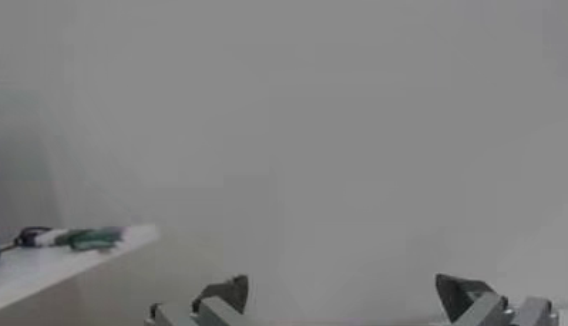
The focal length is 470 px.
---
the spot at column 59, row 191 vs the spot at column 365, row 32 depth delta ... 14.4 cm.
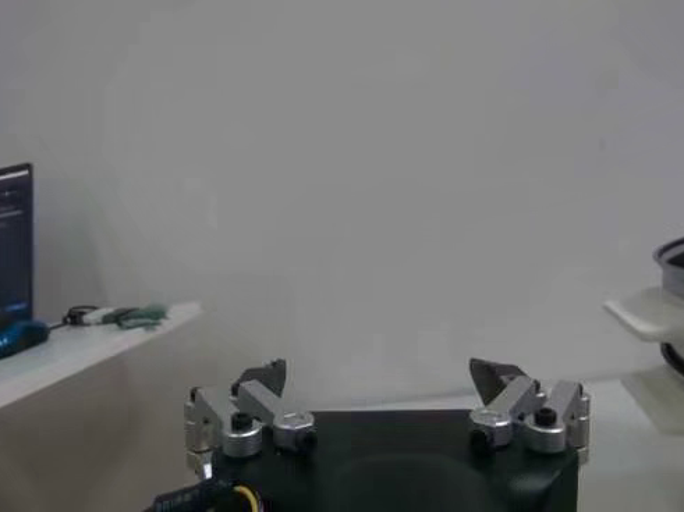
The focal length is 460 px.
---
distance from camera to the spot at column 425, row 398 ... 68.2 cm.
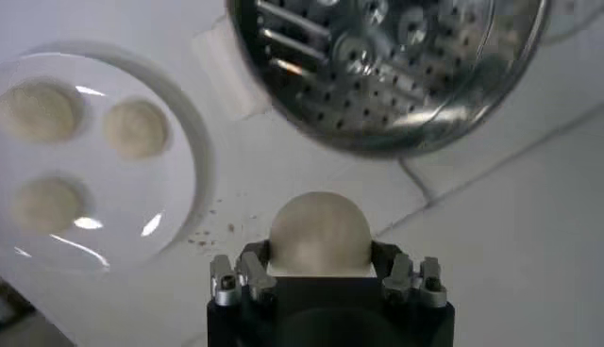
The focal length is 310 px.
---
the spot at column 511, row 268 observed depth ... 64.2 cm.
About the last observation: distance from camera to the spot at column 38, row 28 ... 40.3 cm.
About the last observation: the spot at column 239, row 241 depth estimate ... 53.7 cm.
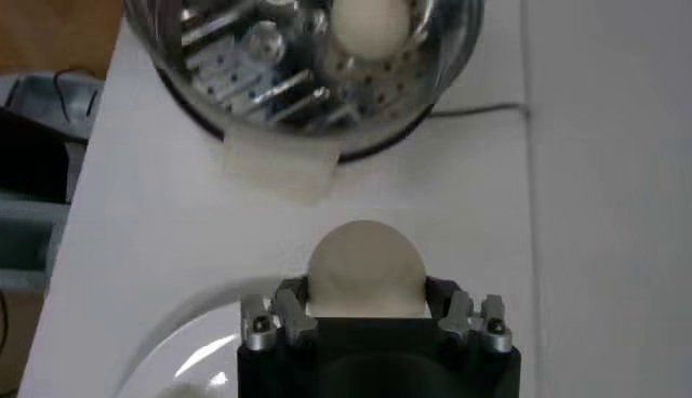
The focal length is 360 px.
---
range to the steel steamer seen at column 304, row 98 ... 33.3 cm.
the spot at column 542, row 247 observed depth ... 49.0 cm.
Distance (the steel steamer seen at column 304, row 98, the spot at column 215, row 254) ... 22.4 cm.
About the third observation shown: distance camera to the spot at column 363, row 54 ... 32.9 cm.
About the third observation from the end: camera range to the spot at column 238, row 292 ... 72.9 cm.
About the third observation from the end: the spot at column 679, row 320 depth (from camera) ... 26.0 cm.
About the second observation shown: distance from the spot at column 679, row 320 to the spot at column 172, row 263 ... 67.9 cm.
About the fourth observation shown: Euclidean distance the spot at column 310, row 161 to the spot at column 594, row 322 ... 36.9 cm.
